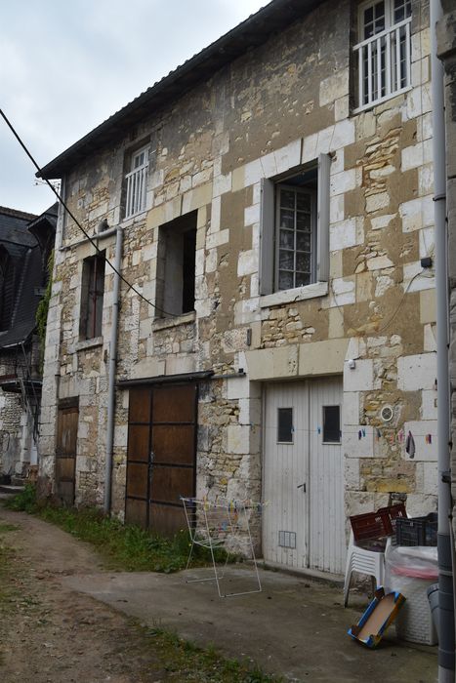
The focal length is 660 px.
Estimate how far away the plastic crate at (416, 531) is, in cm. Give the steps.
Edges: (395, 529), (437, 529)
True span ≈ 29.4 cm
Apparent span = 437 - 395 = 42 px
Distance from the camera = focal length × true span / apparent span = 660 × 29.4 / 42 = 462.0 cm
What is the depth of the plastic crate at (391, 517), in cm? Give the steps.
Edges: (381, 507), (393, 535)
True span ≈ 23.6 cm
Apparent span = √((393 - 381)² + (535 - 507)²) = 30 px
Distance from the camera = focal length × true span / apparent span = 660 × 23.6 / 30 = 519.2 cm
